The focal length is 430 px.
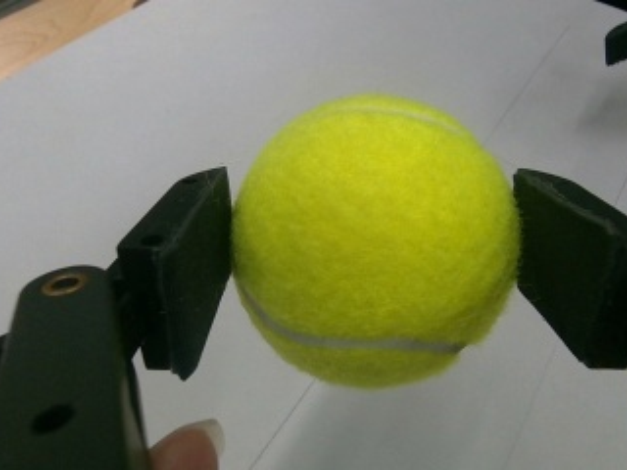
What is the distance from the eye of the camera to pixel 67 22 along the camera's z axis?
1.281 feet

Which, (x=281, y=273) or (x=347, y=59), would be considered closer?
(x=281, y=273)

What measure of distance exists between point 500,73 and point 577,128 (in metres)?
0.075

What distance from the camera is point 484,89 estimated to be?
0.321 metres

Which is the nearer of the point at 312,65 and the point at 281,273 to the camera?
the point at 281,273

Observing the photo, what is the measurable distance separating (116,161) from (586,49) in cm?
38.8

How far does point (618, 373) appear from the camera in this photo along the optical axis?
0.206 meters

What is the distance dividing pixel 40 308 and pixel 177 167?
21.4 centimetres

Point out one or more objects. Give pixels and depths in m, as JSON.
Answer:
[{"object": "yellow tennis ball", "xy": [377, 237], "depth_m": 0.065}]

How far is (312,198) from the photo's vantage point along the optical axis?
0.068 metres

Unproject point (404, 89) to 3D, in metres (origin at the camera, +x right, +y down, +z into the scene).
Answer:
(0.069, -0.110, 0.317)

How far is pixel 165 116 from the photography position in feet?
0.971

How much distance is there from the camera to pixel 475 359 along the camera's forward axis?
0.687ft

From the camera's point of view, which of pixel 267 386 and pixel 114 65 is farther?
pixel 114 65

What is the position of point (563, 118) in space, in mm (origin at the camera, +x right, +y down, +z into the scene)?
(188, -88, 306)

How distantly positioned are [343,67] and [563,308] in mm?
287

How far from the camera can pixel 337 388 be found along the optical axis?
20.1cm

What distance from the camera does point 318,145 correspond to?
7.1 centimetres
